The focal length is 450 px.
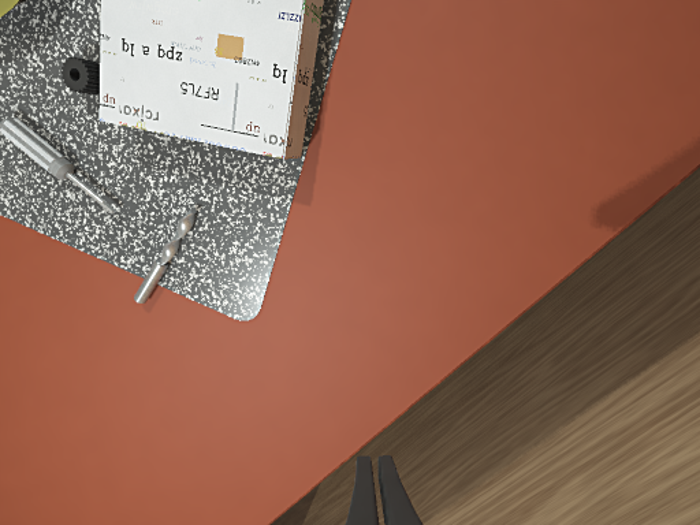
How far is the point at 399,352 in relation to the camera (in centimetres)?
29.7

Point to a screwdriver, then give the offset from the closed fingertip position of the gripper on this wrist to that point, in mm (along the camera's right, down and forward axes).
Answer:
(45, 155), offset (-219, -146, 151)

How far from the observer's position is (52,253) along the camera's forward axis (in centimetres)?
34.7

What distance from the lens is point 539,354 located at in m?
0.58

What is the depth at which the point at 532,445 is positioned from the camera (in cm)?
45.3

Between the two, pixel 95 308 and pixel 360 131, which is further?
pixel 95 308

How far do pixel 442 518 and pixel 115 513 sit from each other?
1.062 feet

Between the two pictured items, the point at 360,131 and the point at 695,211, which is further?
the point at 695,211

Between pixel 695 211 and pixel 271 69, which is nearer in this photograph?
pixel 271 69

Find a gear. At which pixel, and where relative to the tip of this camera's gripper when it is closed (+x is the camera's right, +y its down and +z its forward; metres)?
[81, 75], offset (-0.180, -0.190, 0.127)

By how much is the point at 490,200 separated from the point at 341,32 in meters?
0.13

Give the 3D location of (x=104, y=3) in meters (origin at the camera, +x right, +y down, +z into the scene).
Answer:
(-0.141, -0.148, 0.256)

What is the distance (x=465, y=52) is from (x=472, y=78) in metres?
0.01

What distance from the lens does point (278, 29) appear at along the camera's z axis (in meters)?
0.24

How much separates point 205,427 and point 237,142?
0.23 metres

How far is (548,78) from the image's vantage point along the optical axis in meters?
0.24

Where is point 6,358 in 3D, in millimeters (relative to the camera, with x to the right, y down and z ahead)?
(-298, 84, 388)

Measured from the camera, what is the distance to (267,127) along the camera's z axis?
25.1cm

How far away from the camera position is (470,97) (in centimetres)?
24.9
